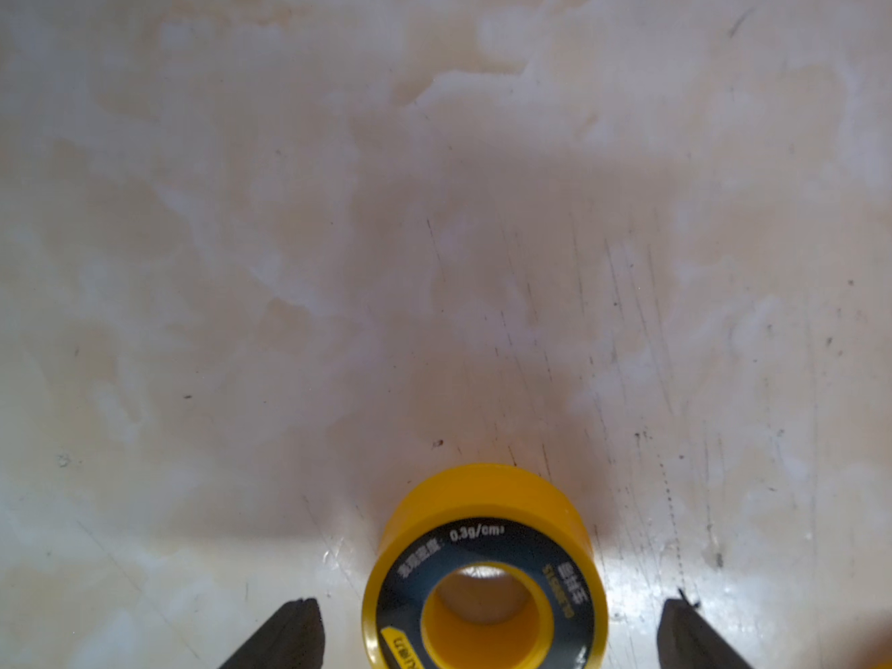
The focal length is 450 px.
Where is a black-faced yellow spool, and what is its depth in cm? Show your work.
Location: (484, 663)
Endpoints: (363, 632), (598, 573)
Apparent span = sqrt((598 - 363)**2 + (632 - 573)**2) = 242 px
Actual span ~ 5.1 cm
Depth = focal length * actual span / apparent span = 450 * 5.1 / 242 = 9.5 cm
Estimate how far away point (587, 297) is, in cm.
10.2
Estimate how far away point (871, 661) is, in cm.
11.6
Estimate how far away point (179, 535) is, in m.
0.112
